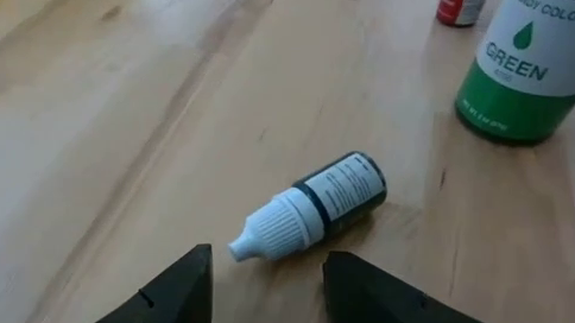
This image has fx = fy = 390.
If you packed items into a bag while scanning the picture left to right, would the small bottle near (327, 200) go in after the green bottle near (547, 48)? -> no
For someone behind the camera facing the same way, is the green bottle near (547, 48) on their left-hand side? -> no
